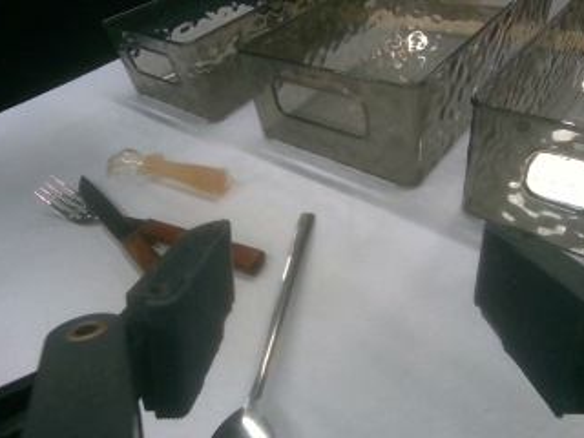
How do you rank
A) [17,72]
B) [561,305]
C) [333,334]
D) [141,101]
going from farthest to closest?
[17,72], [141,101], [333,334], [561,305]

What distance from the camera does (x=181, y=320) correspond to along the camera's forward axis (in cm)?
7.0

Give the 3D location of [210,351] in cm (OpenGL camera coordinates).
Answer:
(-1.7, -2.8, -8.6)

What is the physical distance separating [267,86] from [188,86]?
0.10 metres

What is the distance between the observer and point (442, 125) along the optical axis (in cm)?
26.1

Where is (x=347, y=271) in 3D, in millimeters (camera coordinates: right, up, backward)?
(33, -30, -230)

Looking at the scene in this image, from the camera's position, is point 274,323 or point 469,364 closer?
point 469,364

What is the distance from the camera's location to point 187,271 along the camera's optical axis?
7.6 cm

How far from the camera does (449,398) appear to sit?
17.0 cm

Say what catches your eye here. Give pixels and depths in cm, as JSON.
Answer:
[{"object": "spoon", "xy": [280, 309], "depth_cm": 21.7}]

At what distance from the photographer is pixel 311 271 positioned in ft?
0.77

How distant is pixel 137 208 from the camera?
31.0cm

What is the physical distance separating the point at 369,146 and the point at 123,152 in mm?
231

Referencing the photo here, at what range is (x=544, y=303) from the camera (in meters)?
0.07

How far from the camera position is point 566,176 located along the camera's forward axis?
0.23 metres

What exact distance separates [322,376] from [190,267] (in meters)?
0.13

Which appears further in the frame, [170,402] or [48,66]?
[48,66]

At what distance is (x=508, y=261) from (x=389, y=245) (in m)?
0.16
